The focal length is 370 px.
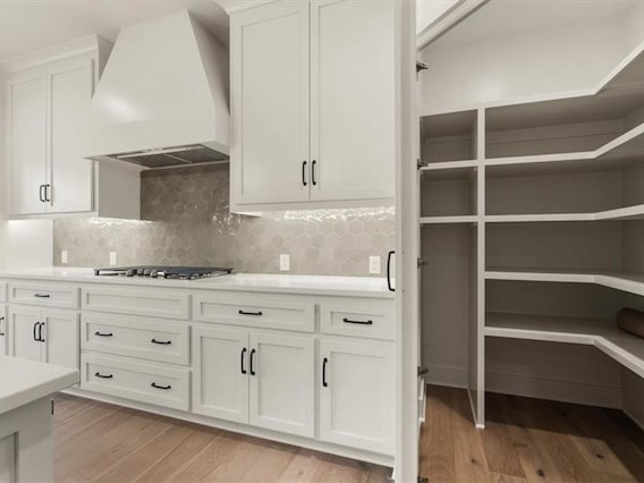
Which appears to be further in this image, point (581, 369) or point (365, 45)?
point (581, 369)

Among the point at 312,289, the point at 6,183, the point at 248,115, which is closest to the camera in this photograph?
the point at 312,289

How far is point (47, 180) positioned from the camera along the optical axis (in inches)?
113

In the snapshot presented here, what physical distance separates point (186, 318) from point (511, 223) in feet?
7.40

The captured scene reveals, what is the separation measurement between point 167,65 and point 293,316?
5.88 feet

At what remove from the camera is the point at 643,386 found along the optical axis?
6.86 feet

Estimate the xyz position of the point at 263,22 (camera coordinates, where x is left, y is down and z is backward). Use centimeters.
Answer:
(35, -132, -221)

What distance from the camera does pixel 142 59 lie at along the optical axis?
2411 mm

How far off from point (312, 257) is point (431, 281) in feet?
3.18

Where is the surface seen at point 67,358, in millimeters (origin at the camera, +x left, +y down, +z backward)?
(1731, 798, -2474)

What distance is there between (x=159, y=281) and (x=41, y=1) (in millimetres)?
1866

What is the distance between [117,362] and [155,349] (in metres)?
0.33

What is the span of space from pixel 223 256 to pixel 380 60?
5.60ft

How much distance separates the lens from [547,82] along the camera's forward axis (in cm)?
249

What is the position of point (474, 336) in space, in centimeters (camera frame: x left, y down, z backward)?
(-93, 58, -226)

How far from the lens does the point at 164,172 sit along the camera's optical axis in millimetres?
2949

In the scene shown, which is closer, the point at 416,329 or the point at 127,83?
the point at 416,329

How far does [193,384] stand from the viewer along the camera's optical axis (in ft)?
6.97

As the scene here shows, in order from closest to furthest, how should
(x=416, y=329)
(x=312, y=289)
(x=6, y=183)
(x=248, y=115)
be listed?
(x=416, y=329), (x=312, y=289), (x=248, y=115), (x=6, y=183)

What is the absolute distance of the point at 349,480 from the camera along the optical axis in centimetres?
171

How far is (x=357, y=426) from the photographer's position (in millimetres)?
1796

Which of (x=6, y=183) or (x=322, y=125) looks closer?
(x=322, y=125)

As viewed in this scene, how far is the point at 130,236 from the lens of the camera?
305cm
